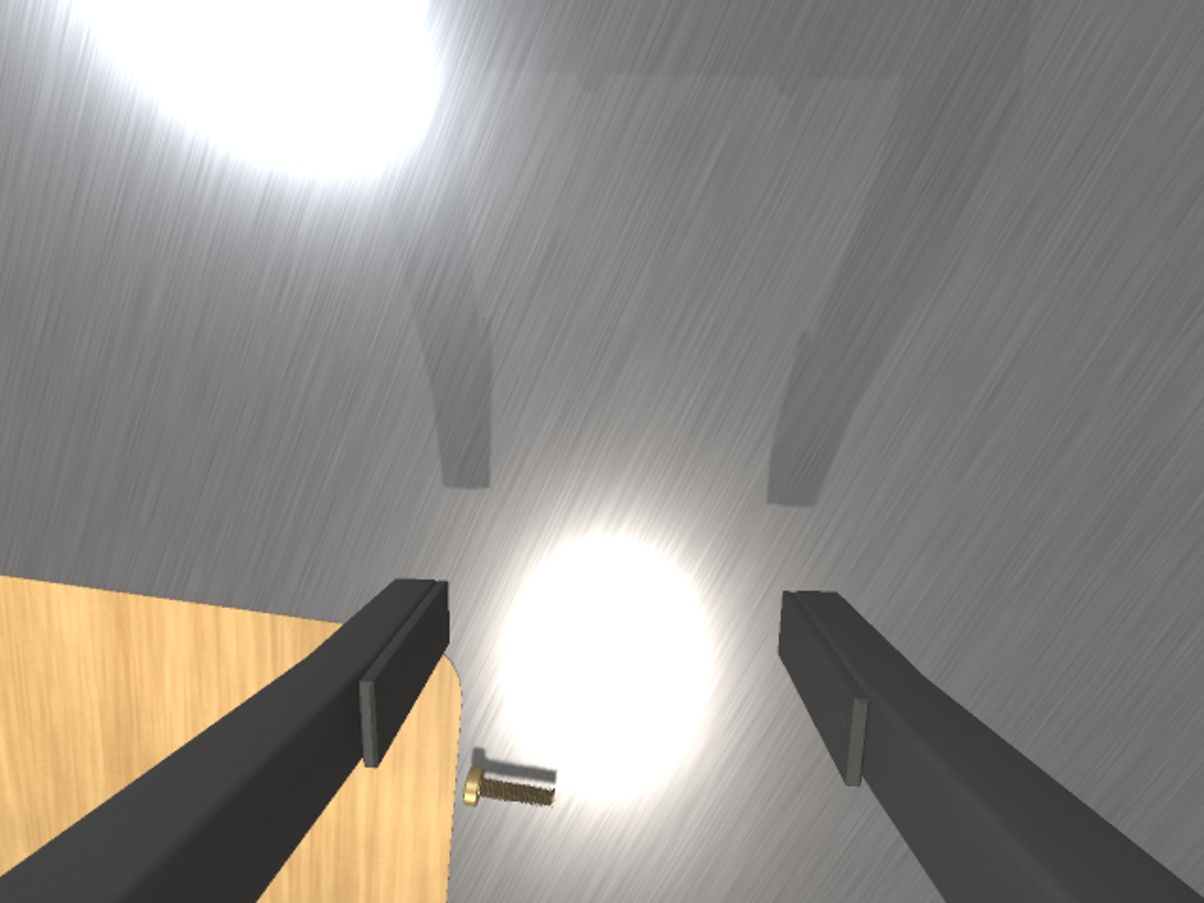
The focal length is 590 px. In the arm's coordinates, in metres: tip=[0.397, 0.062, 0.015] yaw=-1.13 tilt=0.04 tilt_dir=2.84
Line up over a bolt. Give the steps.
Bolt: pixel (503, 791)
Where the gripper would land: (618, 554)
Error right in the picture ≈ -0.029 m
Error up in the picture ≈ -0.066 m
Picture right, in the arm's axes = (cos(yaw), sin(yaw)) = (cos(-1.13), sin(-1.13)) = (0.427, -0.904)
Picture up, in the arm's axes = (-sin(yaw), cos(yaw)) = (0.904, 0.427)
Move = error right × picture right + error up × picture up = -0.029 × (0.427, -0.904) + (-0.066) × (0.904, 0.427) = (-0.072, -0.002) m
Goal = tip + move = (0.397, 0.062) + (-0.072, -0.002) = (0.325, 0.060) m
Length of the move = √((-0.072)² + (-0.002)²) = 0.072 m
Lined up to begin with (within 0.02 m)? 0.072 ≥ 0.02, so no
